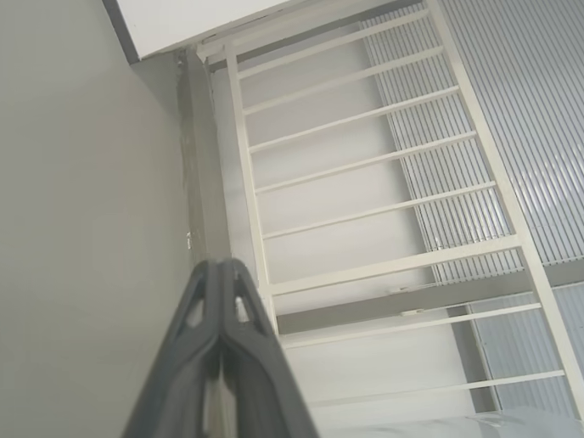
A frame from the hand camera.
Is the spot at pixel 131,112 more distant from the camera than 10ft?
[A] Yes
[B] No
Answer: B
Checking: how far is the spot at pixel 309,266 from my camera right now?
[A] 8.6ft
[B] 4.4ft
Answer: B
Can you tell how far the spot at pixel 559,245 is from the camera?
[A] 2.0ft
[B] 4.3ft
Answer: B
Measure how much further back the spot at pixel 533,341 is relative to the spot at pixel 120,188.
[A] 0.4ft
[B] 0.6ft
[C] 0.2ft
Answer: B
I'd like the distance from the camera to the spot at pixel 152,268.
[A] 2.1ft
[B] 3.7ft
Answer: B
